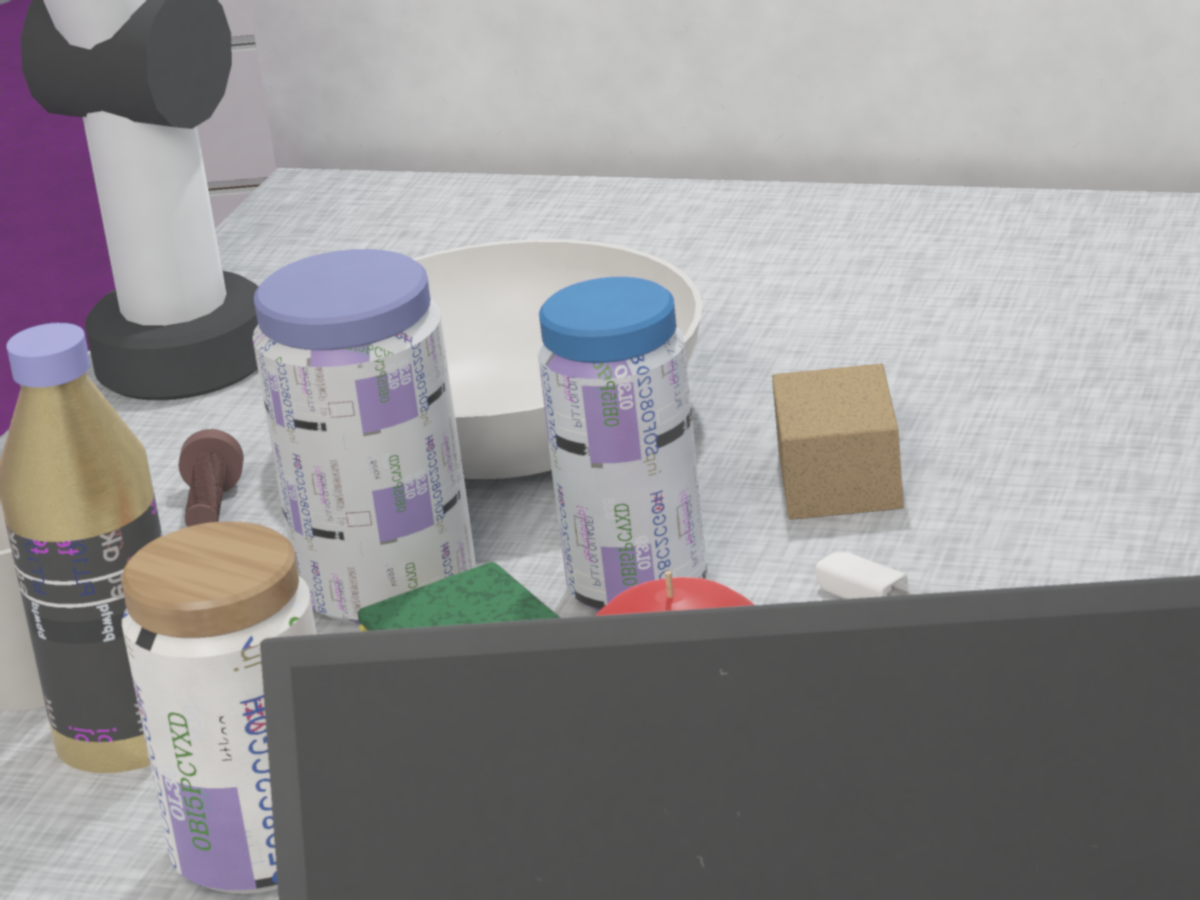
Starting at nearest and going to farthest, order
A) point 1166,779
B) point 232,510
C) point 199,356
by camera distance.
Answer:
point 1166,779 < point 232,510 < point 199,356

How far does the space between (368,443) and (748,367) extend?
0.960ft

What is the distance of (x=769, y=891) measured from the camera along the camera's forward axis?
2.986 feet

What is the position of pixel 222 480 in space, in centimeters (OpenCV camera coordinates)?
(-17.6, 1.4, 142.1)

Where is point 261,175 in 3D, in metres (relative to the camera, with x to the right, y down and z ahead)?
(-0.312, -0.253, 2.801)

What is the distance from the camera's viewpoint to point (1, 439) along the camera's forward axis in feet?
5.00

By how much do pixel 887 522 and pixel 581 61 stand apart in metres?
0.49

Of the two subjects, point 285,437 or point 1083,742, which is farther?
point 285,437

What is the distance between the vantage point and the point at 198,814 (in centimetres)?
112.9

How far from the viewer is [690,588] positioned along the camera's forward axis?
3.825 ft

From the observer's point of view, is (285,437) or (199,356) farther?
(199,356)

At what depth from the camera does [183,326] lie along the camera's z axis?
1538mm

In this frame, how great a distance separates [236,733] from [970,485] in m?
0.41

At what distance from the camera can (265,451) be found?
4.860 feet

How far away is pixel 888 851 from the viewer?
2.975 ft

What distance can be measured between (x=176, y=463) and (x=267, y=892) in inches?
14.82

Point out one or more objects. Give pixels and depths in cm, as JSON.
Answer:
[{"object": "jar", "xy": [620, 437], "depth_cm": 125.7}]

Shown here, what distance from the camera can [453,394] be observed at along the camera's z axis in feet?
4.93
